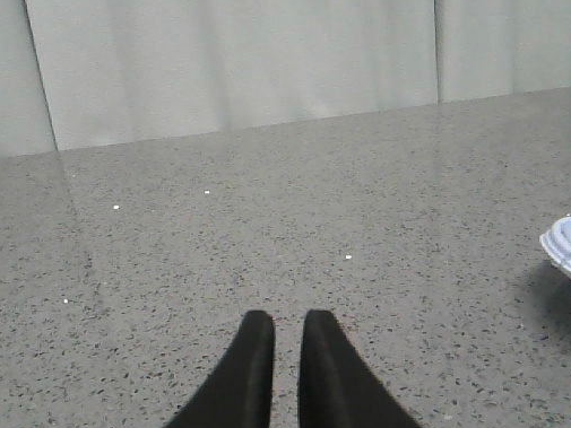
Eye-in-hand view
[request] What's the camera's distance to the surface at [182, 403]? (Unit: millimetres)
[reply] I'd estimate 242 millimetres.
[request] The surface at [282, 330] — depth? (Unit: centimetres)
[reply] Close to 28.1 centimetres.
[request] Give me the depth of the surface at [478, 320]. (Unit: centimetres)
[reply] Somewhere near 27.3 centimetres.
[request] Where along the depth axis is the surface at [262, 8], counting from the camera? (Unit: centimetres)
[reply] 61.9 centimetres from the camera.
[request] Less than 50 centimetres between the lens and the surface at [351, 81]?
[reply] No.
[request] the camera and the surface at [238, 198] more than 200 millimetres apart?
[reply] Yes.
